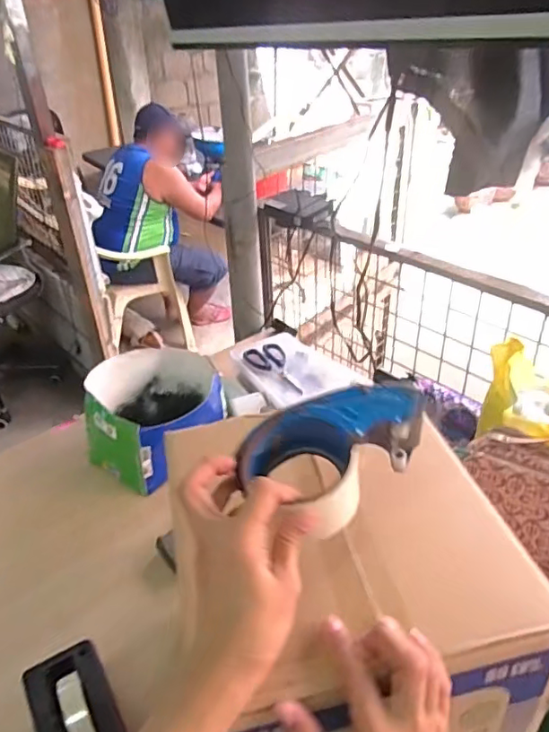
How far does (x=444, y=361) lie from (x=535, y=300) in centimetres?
24.3

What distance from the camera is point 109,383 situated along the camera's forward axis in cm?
103.1

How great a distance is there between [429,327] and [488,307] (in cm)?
14.1

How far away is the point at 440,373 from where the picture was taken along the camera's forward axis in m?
1.096

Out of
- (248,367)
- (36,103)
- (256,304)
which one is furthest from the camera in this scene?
(36,103)

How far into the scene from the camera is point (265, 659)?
1.073ft

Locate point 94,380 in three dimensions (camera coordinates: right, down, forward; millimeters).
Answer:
(-326, 27, 1002)

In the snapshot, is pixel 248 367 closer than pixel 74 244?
Yes

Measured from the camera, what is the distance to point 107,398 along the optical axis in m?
1.030

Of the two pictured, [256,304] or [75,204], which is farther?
[75,204]

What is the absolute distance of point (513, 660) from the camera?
1.296 feet

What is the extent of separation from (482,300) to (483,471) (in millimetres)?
329

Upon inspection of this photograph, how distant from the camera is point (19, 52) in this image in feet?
6.642

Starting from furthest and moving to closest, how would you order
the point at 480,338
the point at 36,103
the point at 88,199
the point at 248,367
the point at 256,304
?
the point at 88,199, the point at 36,103, the point at 256,304, the point at 248,367, the point at 480,338

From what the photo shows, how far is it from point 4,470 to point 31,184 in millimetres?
1928

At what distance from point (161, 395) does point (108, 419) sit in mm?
169

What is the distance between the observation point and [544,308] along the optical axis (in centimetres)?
84.3

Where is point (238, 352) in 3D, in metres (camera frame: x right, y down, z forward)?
(-0.080, -0.031, 1.214)

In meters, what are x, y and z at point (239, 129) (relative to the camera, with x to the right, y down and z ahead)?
(-0.072, -0.493, 1.153)

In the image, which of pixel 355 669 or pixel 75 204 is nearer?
pixel 355 669

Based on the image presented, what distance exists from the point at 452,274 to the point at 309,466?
0.583m

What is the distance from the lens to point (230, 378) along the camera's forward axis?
1.247m

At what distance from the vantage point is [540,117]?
1008mm
